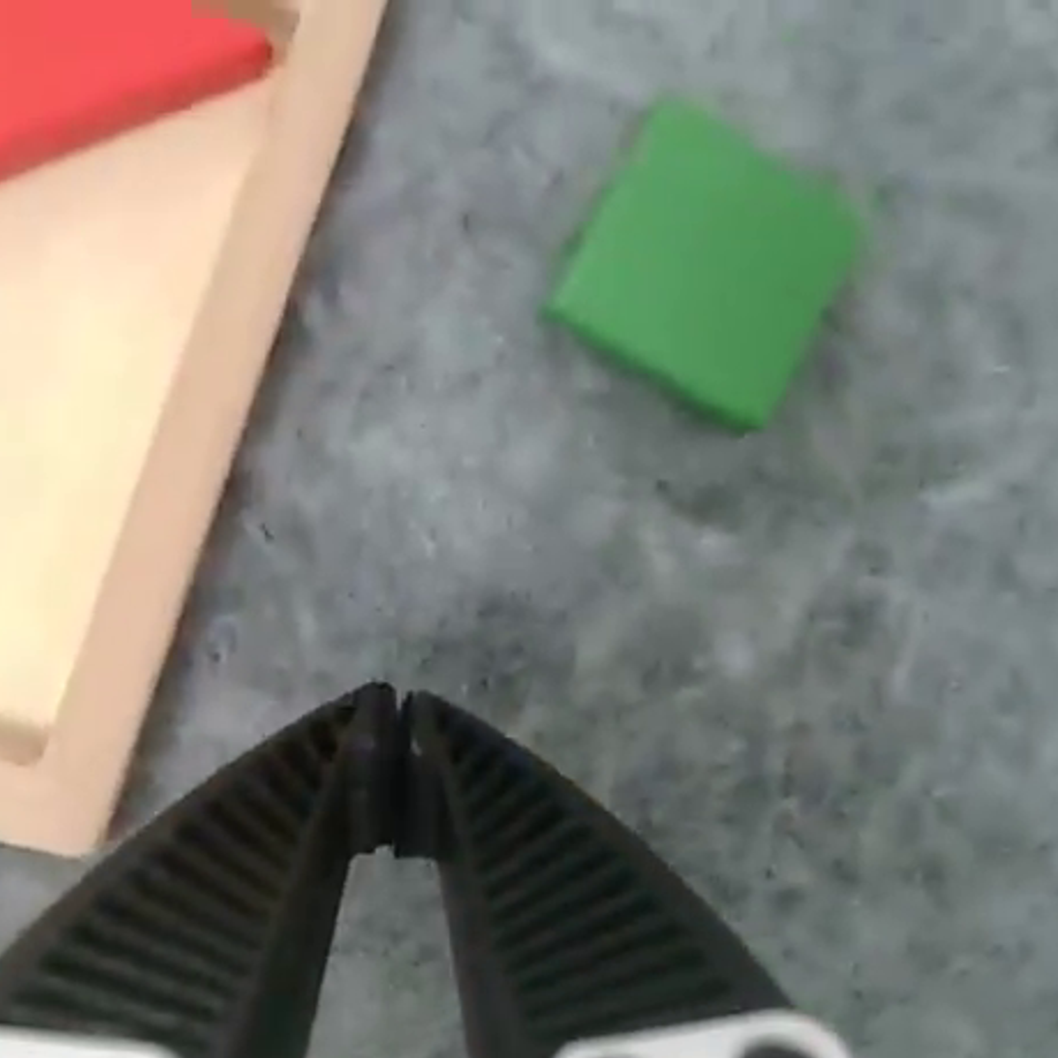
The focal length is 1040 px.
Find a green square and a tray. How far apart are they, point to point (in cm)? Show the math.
Green square: at (704, 259), depth: about 14.8 cm
Tray: at (208, 441), depth: about 13.7 cm
Gap in the image plane: about 7.3 cm
Depth gap = 14.8 - 13.7 = 1.1 cm
Total distance = sqrt(gap in the image plane^2 + depth gap^2) = sqrt(7.3^2 + 1.1^2) = 7.4 cm
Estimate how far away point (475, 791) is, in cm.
11.0
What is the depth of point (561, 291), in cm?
14.5
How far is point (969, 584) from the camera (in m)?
0.16
